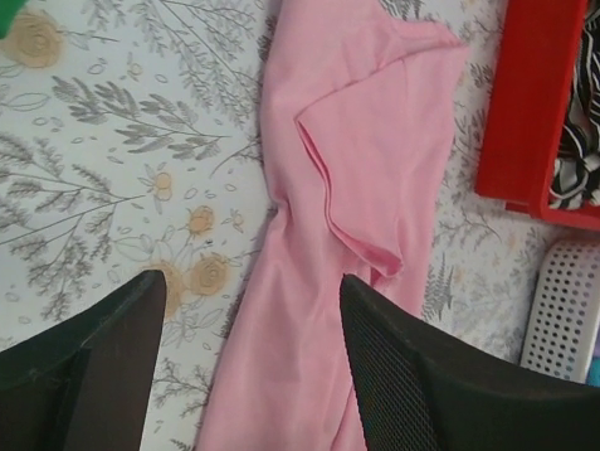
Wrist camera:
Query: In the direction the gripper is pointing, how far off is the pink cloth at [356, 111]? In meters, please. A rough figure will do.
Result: 0.23 meters forward.
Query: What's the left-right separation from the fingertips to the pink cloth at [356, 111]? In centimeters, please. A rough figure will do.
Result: That's 8 centimeters to the right.
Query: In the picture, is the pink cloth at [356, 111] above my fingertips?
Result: Yes.
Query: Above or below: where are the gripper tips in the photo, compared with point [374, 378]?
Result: The gripper tips appear above point [374, 378] in the photo.
